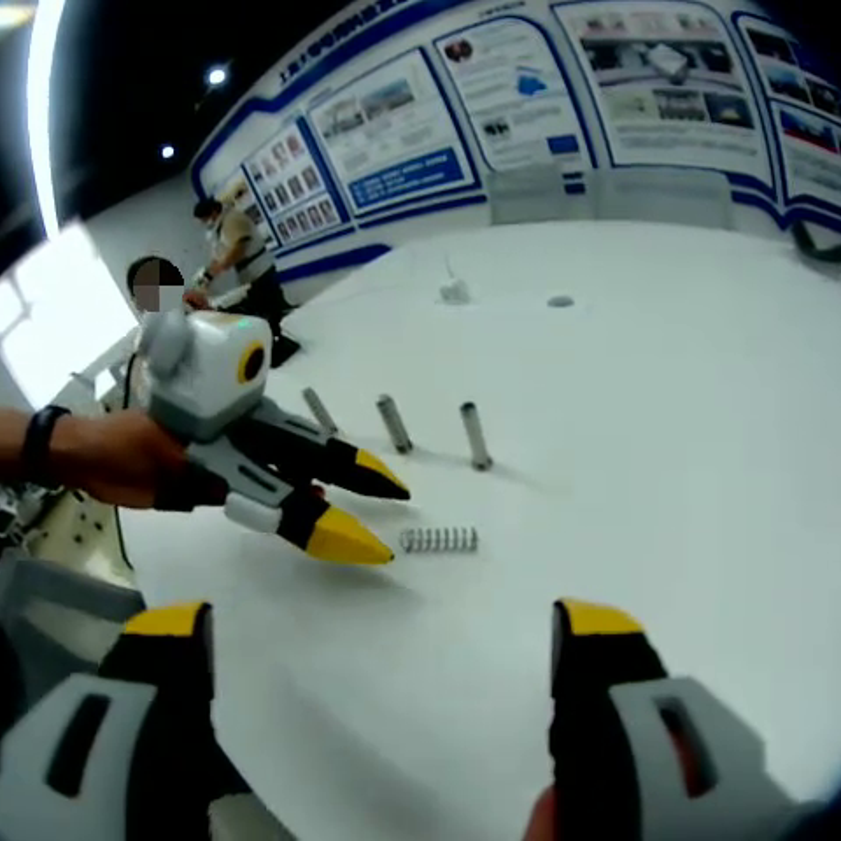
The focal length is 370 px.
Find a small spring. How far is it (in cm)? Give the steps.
Pixel: (461, 538)
Endpoints: (400, 540), (477, 540)
Size in the image = 477 - 400 = 77 px
True size ≈ 5.2 cm
Distance = focal length · true size / size in the image = 370 · 5.2 / 77 = 25.0 cm
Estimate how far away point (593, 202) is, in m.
0.724
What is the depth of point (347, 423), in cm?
39.8
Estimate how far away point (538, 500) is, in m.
0.235
